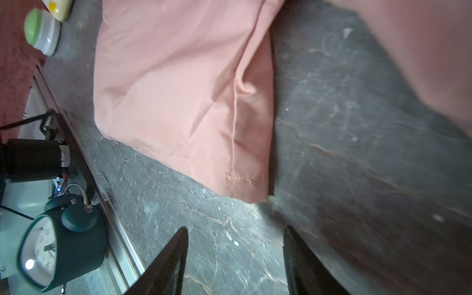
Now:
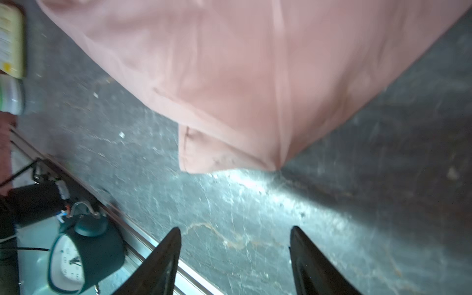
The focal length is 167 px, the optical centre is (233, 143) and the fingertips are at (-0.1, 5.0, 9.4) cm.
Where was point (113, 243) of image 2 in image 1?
[97, 240]
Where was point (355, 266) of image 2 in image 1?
out of view
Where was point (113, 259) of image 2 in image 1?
[91, 260]
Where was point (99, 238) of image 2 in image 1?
[83, 233]
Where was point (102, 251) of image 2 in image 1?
[81, 249]
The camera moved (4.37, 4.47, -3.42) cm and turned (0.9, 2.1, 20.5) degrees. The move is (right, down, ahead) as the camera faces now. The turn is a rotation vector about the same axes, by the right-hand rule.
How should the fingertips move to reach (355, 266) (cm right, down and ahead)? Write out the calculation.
Same point in image 1: out of view, so can't triangulate
Depth ≈ 12.9 cm
Right of the camera ≈ 9.5 cm
Down from the camera ≈ 9.0 cm
From the fingertips = (right, down, depth) - fingertips = (9.5, 9.0, 12.9) - (-0.1, 5.0, 9.4) = (9.6, 4.0, 3.5) cm
Between the fingers? no
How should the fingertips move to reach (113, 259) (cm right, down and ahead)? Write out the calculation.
Same point in image 1: (91, 260)
Lens distortion: small
With the camera's turn undone = (91, 260) rotated by (-0.9, -2.1, -20.5) degrees = (132, 313)
Disparity in y = 313 - 259 = 54 px
Pixels from centre = 313 - 143 = 170 px
Depth = (focal length * move down - pixels from centre * move ahead) / disparity = (167 * 4.47 - 170 * (-3.42)) / 54 = (746.49 - (-581.4)) / 54 = 1327.89 / 54 = 24.6 cm
Right of the camera ≈ -17.7 cm
Down from the camera ≈ 16.1 cm
From the fingertips = (right, down, depth) - fingertips = (-17.7, 16.1, 24.6) - (-0.1, 5.0, 9.4) = (-17.6, 11.1, 15.2) cm
Between the fingers? no
